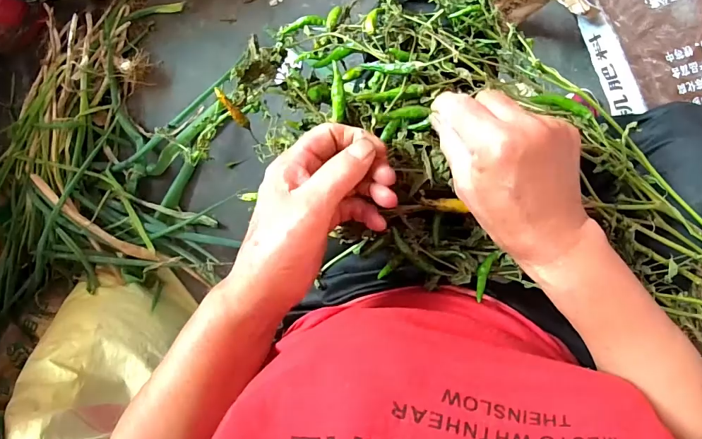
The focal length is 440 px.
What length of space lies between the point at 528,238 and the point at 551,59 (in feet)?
2.11

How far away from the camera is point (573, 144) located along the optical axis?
22.3cm

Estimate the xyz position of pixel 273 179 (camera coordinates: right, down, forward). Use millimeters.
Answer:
(-46, -24, 257)

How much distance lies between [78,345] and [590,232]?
71.1cm

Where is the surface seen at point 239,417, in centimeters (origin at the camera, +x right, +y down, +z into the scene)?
(-5.5, 9.5, 19.1)

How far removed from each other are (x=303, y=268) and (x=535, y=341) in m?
0.17

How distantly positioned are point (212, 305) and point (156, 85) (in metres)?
0.68

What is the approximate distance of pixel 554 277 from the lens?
0.23 m

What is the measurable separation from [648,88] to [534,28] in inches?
10.66

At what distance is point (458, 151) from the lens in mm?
247

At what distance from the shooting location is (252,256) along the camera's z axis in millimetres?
241

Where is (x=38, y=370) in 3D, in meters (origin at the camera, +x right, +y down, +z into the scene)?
(-0.510, 0.230, 0.537)

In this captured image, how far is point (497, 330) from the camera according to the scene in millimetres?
276

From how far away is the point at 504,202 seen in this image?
223 mm

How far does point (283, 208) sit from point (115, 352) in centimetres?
55.8

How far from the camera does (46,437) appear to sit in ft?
1.21

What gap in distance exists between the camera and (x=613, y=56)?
554mm

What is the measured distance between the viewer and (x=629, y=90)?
55.5 centimetres
